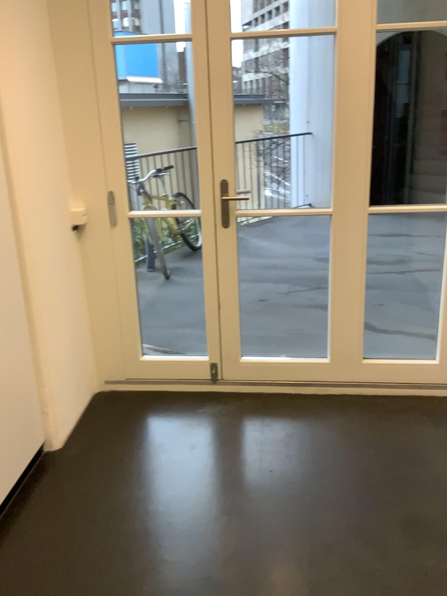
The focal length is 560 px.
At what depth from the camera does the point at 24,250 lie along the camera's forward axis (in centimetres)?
221

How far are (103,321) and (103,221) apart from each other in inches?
20.6

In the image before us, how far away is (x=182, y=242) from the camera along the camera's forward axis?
4.69 metres

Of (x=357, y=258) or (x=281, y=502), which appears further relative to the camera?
(x=357, y=258)

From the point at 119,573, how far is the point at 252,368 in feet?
4.21

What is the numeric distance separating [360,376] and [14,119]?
1.98 m

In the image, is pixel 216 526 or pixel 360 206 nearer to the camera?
pixel 216 526

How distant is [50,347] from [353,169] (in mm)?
1573

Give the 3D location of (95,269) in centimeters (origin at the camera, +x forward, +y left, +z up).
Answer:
(278, 64, 14)

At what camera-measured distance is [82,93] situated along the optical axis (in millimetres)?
2532

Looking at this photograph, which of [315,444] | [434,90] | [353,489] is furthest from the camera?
[434,90]

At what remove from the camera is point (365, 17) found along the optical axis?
2.35m

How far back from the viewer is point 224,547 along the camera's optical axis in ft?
6.30

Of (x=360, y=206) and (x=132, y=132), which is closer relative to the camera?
(x=360, y=206)

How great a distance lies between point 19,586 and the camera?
1803 millimetres

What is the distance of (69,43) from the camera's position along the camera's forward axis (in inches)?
97.3

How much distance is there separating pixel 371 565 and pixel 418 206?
165 cm

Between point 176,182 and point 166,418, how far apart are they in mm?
2312

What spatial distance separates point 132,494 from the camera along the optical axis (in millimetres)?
2195

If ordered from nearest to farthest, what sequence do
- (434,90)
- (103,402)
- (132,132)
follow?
(103,402), (434,90), (132,132)

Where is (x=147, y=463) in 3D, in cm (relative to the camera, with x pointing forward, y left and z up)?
(239, 32, -70)

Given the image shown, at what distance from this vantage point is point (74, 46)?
2469 mm

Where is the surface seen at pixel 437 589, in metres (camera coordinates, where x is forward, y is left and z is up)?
(1.74, -0.65, -0.89)
